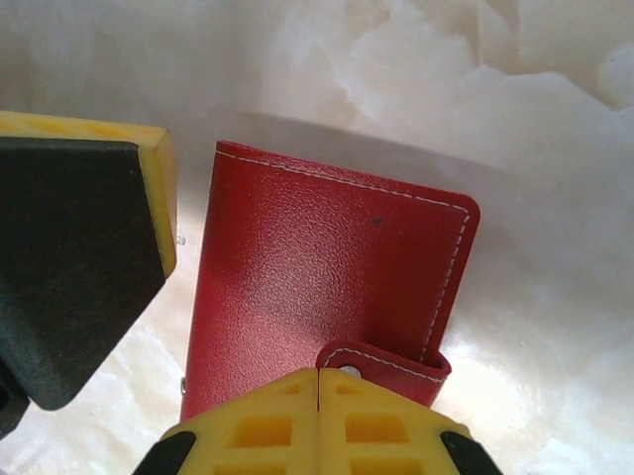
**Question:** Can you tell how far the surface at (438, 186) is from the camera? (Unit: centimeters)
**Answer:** The surface at (438, 186) sits about 11.0 cm away.

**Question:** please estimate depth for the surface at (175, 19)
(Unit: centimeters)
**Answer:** That's 12.1 cm.

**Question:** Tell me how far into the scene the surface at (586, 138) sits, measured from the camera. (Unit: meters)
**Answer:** Close to 0.097 m.

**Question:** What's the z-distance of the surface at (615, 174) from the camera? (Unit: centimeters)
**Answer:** The surface at (615, 174) sits about 9.7 cm away.

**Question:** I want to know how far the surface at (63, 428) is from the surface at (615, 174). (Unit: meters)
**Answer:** About 0.241 m, straight-line.

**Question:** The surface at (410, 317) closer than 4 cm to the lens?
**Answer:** no

